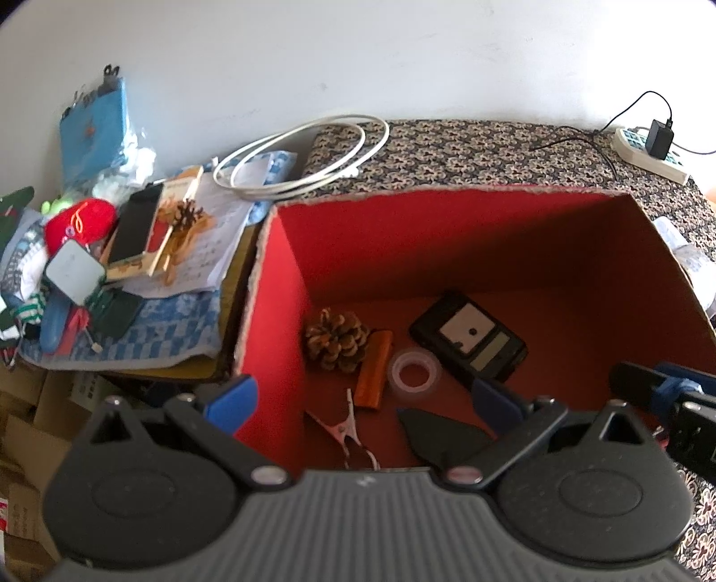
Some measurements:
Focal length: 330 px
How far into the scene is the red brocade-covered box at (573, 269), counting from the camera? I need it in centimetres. 28.8 centimetres
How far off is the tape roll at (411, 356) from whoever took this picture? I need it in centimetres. 27.2 centimetres
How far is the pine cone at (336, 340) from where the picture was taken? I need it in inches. 10.4 inches
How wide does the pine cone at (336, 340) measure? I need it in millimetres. 50 millimetres
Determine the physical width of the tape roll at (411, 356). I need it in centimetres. 4.3 centimetres
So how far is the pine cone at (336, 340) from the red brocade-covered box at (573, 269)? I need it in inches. 9.4 inches
